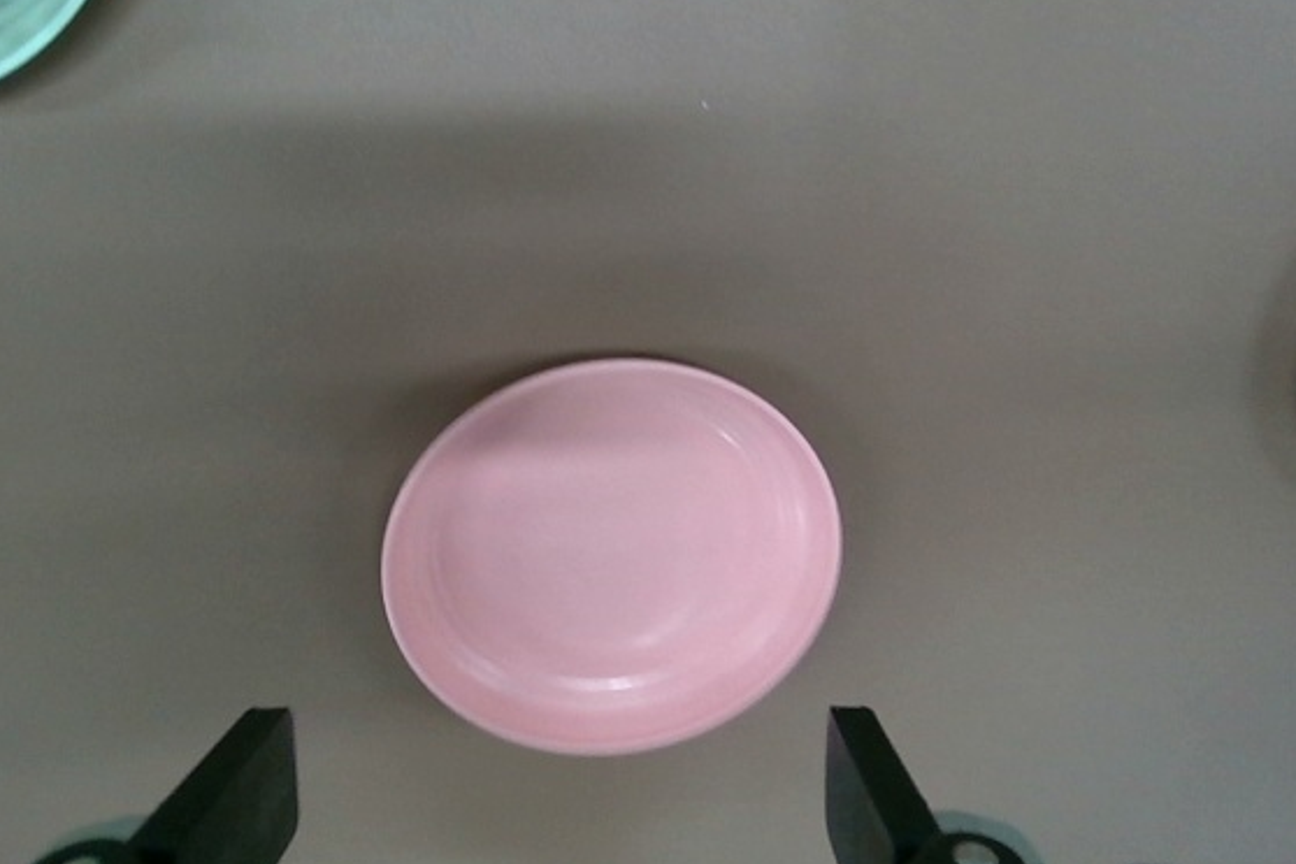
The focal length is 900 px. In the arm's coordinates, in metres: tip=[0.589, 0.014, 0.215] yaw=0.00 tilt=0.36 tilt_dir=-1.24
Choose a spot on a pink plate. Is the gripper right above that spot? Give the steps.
Pink plate: at (609, 553)
Going straight down, the gripper lands at: (526, 319)
Offset right in the image ≈ 0.029 m
Offset up in the image ≈ -0.112 m
Image right, in the arm's axes = (cos(yaw), sin(yaw)) = (cos(0.00), sin(0.00)) = (1.000, 0.000)
Image up, in the arm's axes = (-sin(yaw), cos(yaw)) = (0.000, 1.000)
Move = offset right * image right + offset up * image up = 0.029 * (1.000, 0.000) + (-0.112) * (0.000, 1.000) = (0.029, -0.112) m
Goal = tip + move = (0.589, 0.014) + (0.029, -0.112) = (0.618, -0.098) m
Length of the move = sqrt(0.029^2 + (-0.112)^2) = 0.116 m
Lined up (within 0.02 m)? 0.116 >= 0.02, so no
